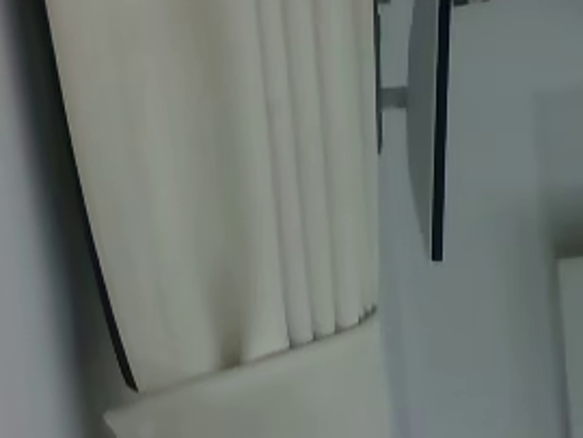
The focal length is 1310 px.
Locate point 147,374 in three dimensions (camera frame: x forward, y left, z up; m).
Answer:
(0.750, 0.081, -0.088)

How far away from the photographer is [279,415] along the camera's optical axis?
29.28 inches

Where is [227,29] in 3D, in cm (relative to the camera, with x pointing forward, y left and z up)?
(71.3, 3.3, 10.1)

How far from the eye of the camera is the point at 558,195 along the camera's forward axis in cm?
288.3

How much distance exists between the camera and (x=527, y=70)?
9.353 ft

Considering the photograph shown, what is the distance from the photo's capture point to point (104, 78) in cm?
71.6

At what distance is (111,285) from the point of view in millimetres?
743

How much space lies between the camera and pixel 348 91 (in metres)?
0.768

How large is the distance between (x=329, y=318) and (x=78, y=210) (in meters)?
0.160

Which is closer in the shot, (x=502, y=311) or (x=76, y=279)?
(x=76, y=279)

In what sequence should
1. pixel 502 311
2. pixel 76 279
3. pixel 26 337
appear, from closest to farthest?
1. pixel 26 337
2. pixel 76 279
3. pixel 502 311

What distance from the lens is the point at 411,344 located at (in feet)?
9.775

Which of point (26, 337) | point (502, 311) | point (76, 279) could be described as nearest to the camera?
point (26, 337)

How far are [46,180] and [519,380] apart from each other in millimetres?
2338

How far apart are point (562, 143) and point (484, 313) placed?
42.3 centimetres

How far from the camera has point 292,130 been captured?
0.738m

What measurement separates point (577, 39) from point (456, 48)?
0.861ft

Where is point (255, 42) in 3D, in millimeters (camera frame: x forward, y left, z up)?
(719, 19, 95)

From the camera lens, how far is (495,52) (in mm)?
2854

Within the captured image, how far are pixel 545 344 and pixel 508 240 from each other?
254 millimetres

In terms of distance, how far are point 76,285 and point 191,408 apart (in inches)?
3.97

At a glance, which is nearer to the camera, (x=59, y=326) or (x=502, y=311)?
(x=59, y=326)
